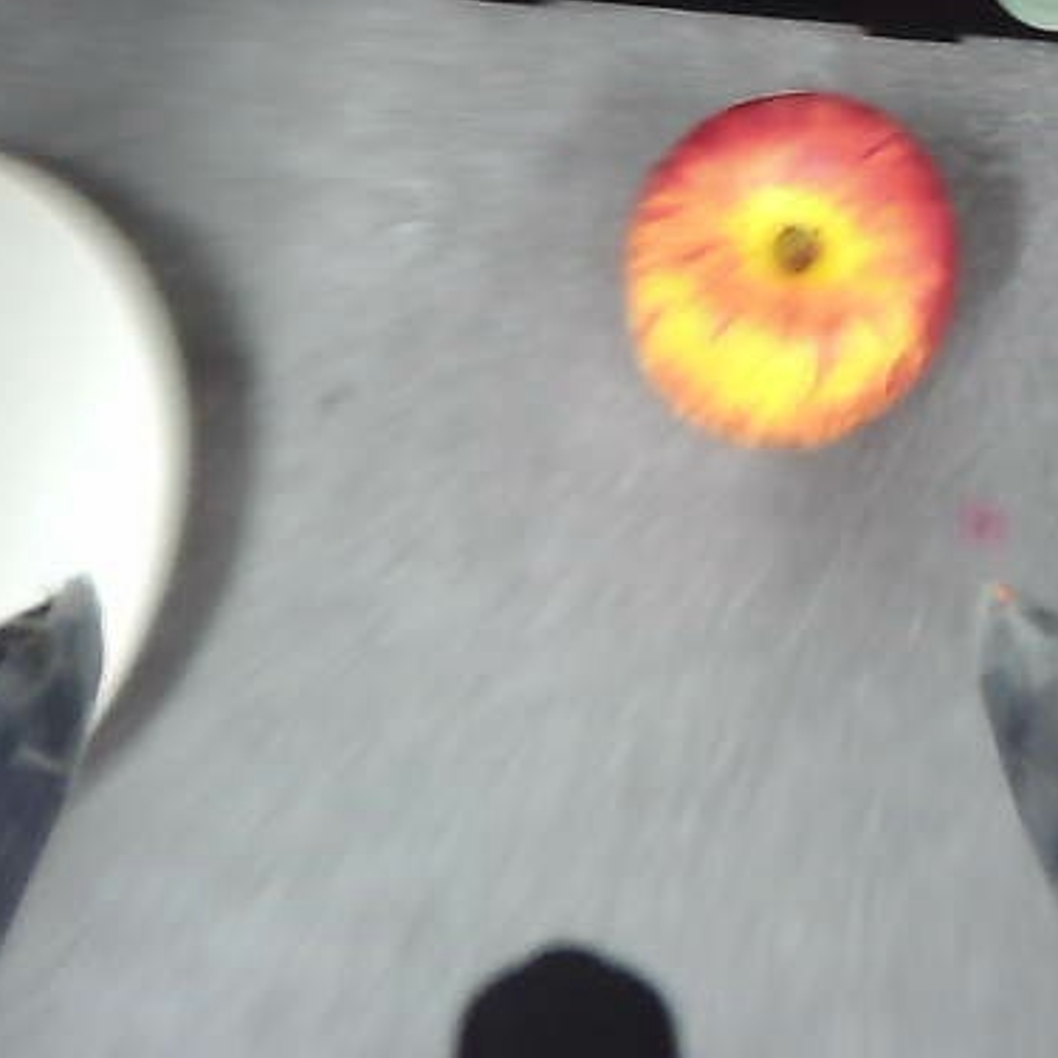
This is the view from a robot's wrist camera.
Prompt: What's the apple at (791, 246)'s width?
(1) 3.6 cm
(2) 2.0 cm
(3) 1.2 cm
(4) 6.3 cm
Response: (4) 6.3 cm

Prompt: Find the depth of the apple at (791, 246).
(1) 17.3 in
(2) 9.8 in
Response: (2) 9.8 in

